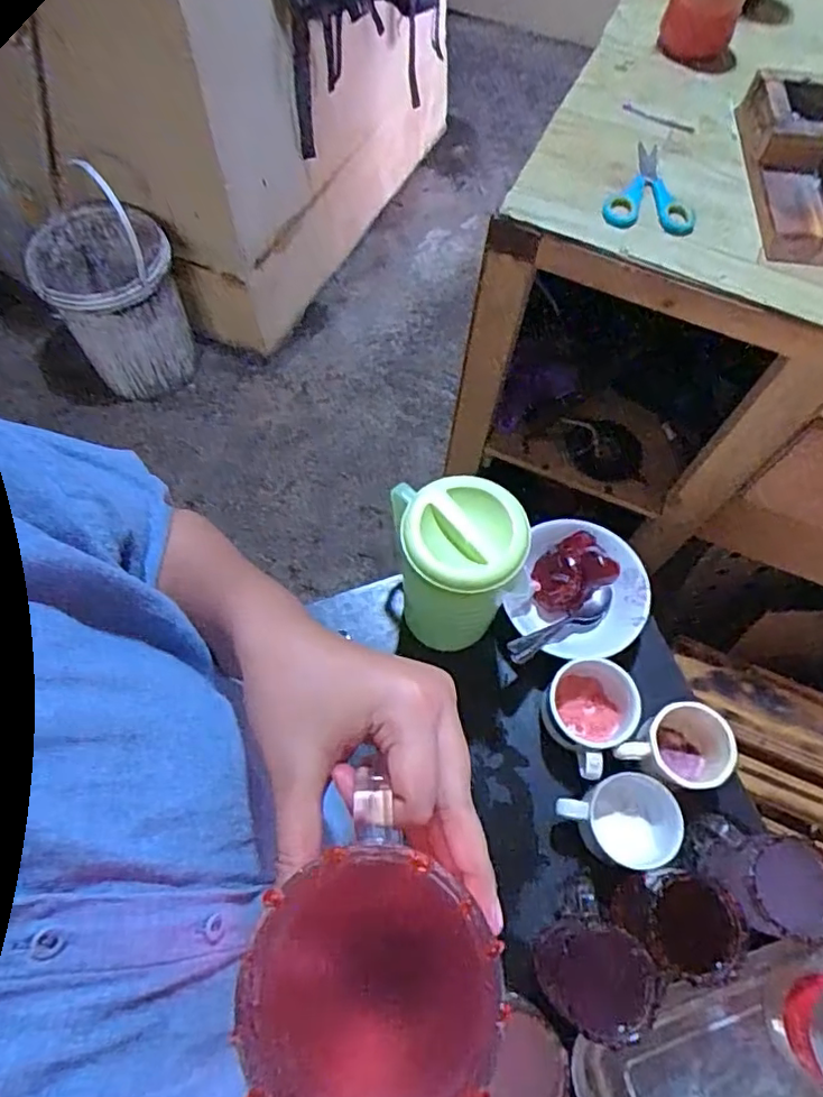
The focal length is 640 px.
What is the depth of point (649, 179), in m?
0.568
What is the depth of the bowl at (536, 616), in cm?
69.1
